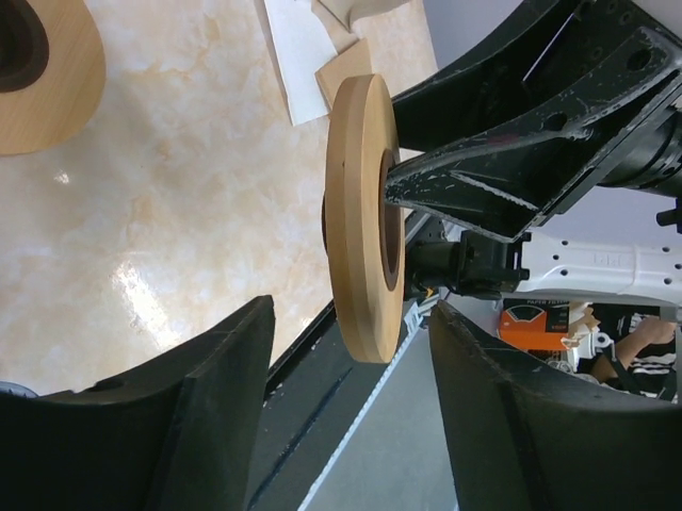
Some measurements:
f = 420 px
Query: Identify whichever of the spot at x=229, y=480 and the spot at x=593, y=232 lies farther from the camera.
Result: the spot at x=593, y=232
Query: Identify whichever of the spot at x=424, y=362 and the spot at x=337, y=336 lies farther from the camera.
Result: the spot at x=424, y=362
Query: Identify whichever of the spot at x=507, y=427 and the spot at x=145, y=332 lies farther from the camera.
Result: the spot at x=145, y=332
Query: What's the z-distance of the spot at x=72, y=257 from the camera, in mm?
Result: 253 millimeters
